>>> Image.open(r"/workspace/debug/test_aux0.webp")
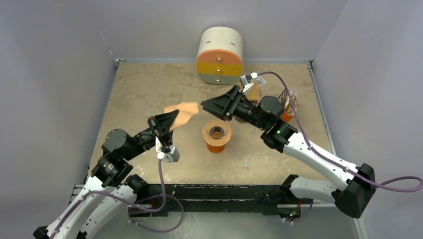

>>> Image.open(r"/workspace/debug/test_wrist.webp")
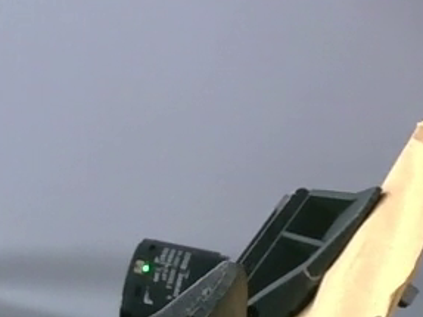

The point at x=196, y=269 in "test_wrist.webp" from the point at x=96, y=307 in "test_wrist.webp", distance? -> 484 millimeters
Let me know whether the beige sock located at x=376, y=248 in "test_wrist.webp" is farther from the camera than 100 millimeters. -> yes
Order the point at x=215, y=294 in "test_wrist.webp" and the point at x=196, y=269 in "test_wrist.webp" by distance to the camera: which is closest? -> the point at x=215, y=294 in "test_wrist.webp"
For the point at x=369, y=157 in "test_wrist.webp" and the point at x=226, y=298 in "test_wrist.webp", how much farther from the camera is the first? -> 584 millimeters
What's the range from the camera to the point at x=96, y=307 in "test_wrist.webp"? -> 822 millimeters
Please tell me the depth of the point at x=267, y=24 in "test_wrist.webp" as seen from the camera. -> 679 millimeters
